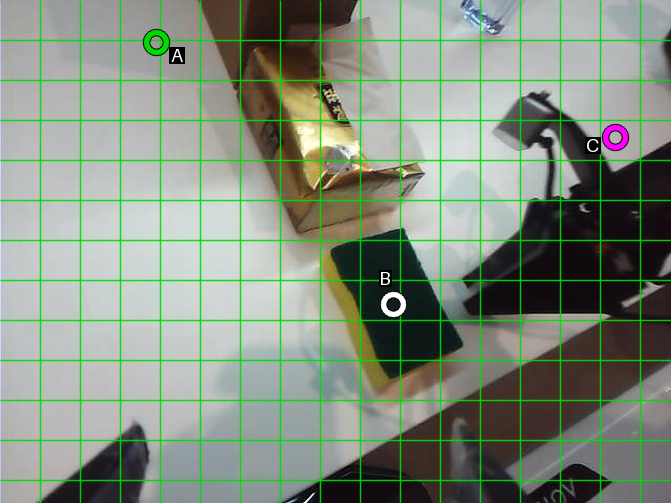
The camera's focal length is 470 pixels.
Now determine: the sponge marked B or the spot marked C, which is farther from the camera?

That's the spot marked C.

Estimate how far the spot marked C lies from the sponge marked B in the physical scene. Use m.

Close to 0.429m.

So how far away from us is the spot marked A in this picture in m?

0.403m or so.

